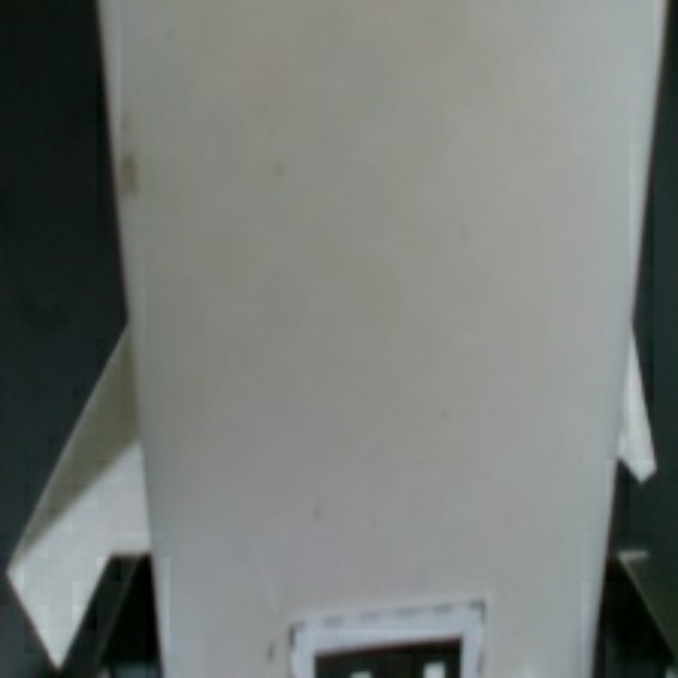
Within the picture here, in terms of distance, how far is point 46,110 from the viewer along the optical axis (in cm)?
20.1

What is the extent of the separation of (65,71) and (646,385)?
29.2 centimetres

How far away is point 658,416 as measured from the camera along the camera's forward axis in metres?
0.259

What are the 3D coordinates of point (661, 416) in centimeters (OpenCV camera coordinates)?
(17.2, 2.5, 25.9)

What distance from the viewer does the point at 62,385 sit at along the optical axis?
0.726 feet

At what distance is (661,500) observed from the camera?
268mm

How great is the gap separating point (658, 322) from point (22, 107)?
12.05 inches

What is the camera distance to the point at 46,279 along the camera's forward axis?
0.213 meters

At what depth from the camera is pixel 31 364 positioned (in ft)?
0.716

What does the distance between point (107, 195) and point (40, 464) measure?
81mm

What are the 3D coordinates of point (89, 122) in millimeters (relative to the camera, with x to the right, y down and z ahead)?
(-108, -50, 204)

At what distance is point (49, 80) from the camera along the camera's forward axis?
0.653ft

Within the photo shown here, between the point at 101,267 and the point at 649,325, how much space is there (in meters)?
0.269

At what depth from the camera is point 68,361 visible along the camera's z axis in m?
0.220

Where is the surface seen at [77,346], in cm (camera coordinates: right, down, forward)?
(-12.2, 0.3, 21.9)

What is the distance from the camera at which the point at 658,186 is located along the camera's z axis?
0.237m

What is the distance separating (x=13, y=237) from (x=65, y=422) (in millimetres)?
51
